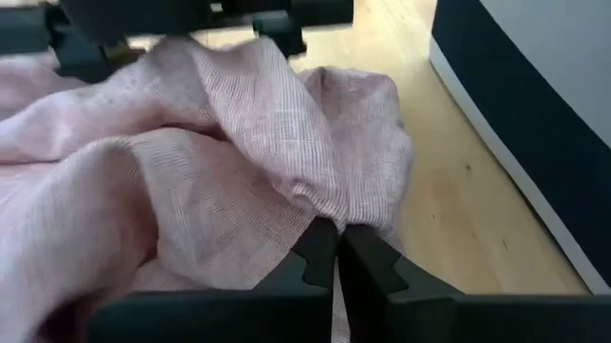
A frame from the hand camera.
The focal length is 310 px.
[INFO] more remote of the pink garment near [325, 206] and the point at [455, 186]: the point at [455, 186]
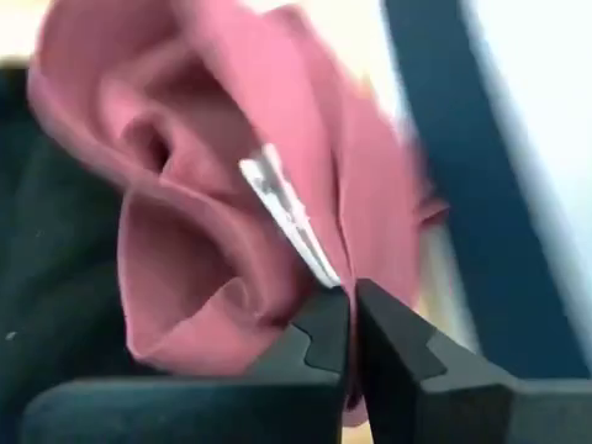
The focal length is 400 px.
[INFO] more remote of the white label near [286, 210] and the point at [442, 324]: the point at [442, 324]
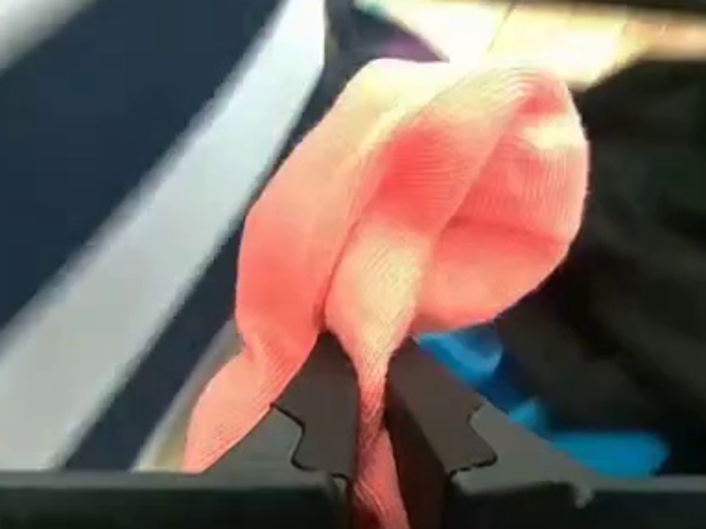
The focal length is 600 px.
[INFO] more remote of the pink cloth near [423, 198] and the point at [655, 91]: the point at [655, 91]
